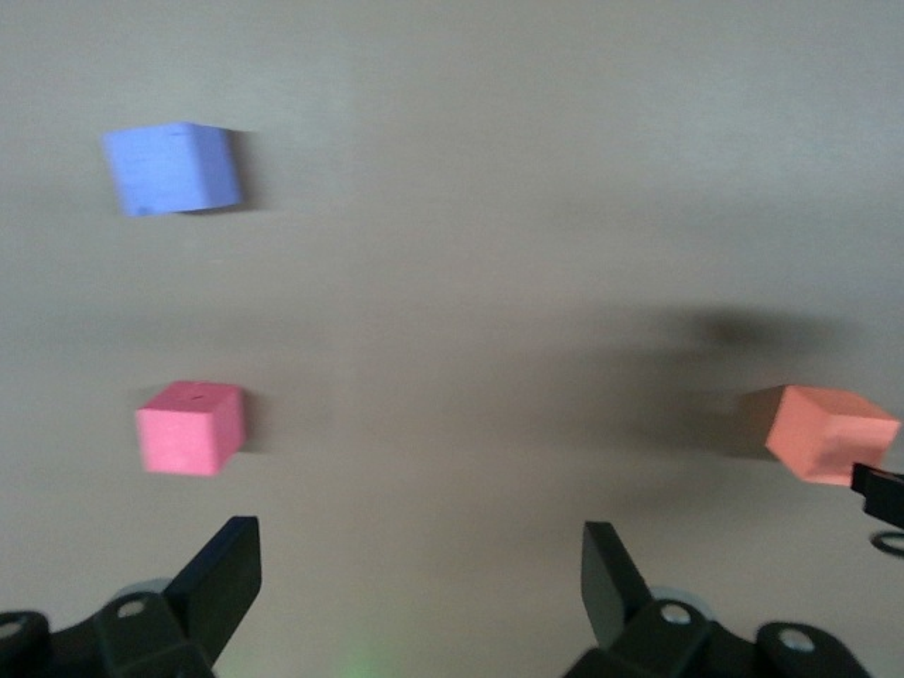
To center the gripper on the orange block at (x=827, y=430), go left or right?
right
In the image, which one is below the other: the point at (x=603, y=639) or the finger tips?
the point at (x=603, y=639)
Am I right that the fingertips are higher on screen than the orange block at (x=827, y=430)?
no
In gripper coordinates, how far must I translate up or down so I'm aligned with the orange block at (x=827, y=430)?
down 3.0 centimeters
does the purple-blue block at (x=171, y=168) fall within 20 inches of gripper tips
yes
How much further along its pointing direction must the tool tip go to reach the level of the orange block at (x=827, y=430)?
27.1 centimeters
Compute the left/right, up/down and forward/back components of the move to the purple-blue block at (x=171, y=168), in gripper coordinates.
left 19.2 centimeters, up 16.7 centimeters, forward 23.6 centimeters
